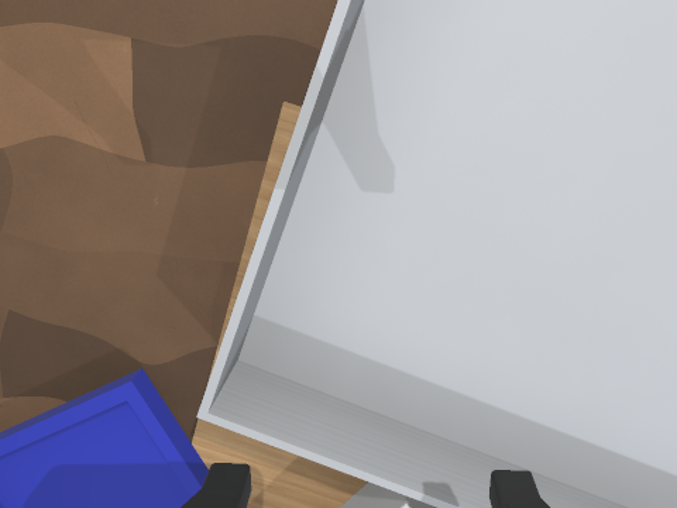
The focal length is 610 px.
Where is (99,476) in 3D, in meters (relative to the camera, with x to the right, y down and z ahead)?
(-0.100, 0.093, 0.260)

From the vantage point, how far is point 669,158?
19.6 centimetres

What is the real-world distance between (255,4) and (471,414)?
0.540 feet

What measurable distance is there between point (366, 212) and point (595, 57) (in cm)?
8.8

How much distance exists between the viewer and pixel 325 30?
0.20 meters

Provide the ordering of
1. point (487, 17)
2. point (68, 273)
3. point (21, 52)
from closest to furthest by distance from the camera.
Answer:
point (487, 17) → point (21, 52) → point (68, 273)

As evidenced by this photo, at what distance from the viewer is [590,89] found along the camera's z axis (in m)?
0.19

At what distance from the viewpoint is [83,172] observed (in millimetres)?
223

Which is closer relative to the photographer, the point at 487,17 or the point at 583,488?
the point at 487,17

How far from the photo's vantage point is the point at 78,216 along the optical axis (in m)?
0.23

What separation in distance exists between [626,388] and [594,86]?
0.11 meters

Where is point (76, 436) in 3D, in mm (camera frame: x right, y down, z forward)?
(-107, 75, 255)

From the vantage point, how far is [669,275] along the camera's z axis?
20.8cm

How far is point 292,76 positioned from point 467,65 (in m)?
0.06

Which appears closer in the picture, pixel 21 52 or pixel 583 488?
pixel 21 52

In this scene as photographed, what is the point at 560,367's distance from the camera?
0.22 metres

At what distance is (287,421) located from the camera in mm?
211
